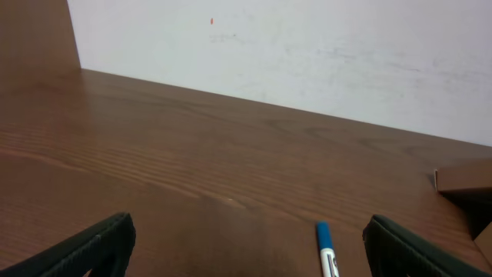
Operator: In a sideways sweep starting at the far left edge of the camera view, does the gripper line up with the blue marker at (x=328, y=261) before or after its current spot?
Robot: after
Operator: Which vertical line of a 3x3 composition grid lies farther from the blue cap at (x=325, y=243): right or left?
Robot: left
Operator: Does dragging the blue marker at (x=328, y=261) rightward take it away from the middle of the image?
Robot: yes
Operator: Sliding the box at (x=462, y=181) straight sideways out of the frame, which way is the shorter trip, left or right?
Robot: right
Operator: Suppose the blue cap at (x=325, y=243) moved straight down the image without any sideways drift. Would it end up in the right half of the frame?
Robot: yes
